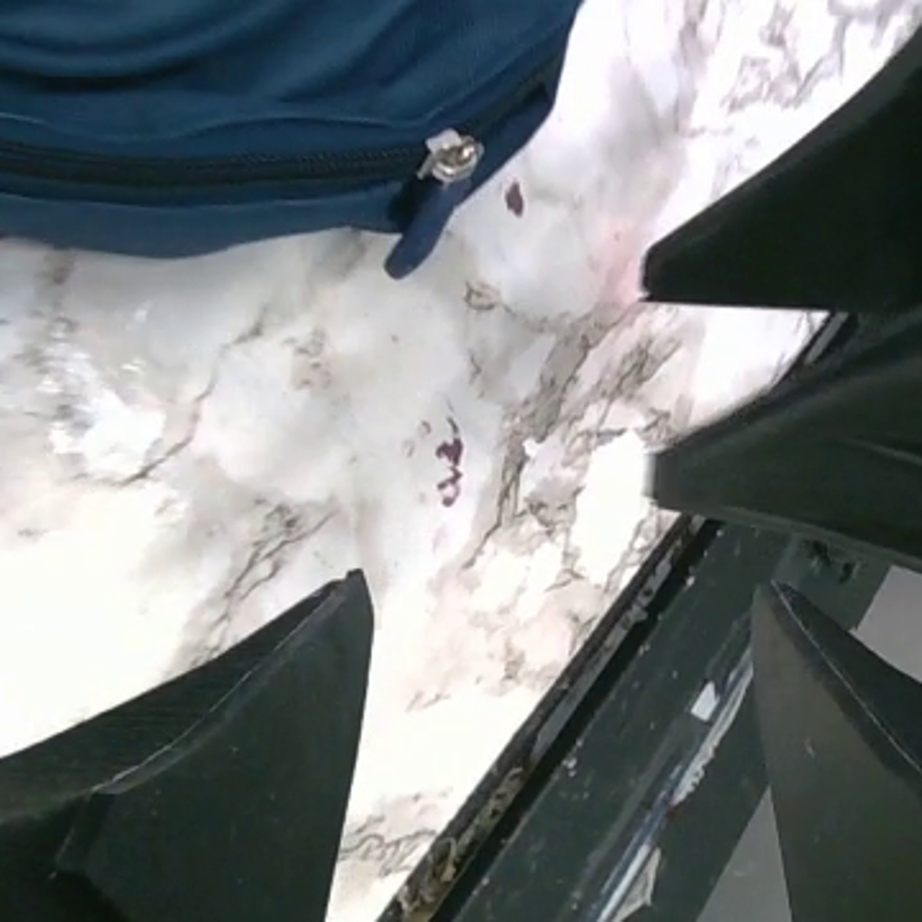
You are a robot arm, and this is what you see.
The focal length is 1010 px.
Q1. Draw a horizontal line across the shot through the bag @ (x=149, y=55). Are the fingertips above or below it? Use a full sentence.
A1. The fingertips appear below the bag @ (x=149, y=55) in the shot.

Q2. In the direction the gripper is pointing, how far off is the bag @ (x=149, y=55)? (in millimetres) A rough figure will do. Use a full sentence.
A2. To be level with the bag @ (x=149, y=55), the gripper must still advance 89 millimetres.

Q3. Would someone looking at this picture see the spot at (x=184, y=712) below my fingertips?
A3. Yes.

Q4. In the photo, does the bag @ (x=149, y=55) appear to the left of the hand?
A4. yes

